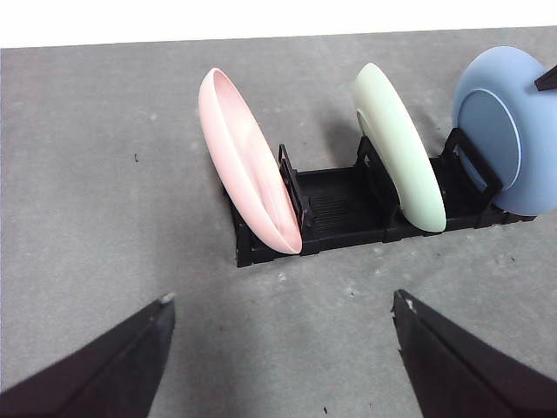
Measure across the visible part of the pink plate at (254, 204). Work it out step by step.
Real size ≈ 16.8 cm
Edge pixels: (204, 78), (288, 252)
Apparent size = √((288 − 204)² + (252 − 78)²) = 193 px
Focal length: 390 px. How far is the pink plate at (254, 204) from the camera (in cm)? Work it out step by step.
Distance from the camera = focal length × real size ÷ apparent size = 390 × 16.8 ÷ 193 = 33.9 cm
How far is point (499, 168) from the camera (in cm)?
45.0
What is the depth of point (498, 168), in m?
0.452
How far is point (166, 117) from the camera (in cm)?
57.9
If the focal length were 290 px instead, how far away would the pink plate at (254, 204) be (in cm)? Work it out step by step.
Distance from the camera = focal length × real size ÷ apparent size = 290 × 16.8 ÷ 193 = 25.2 cm
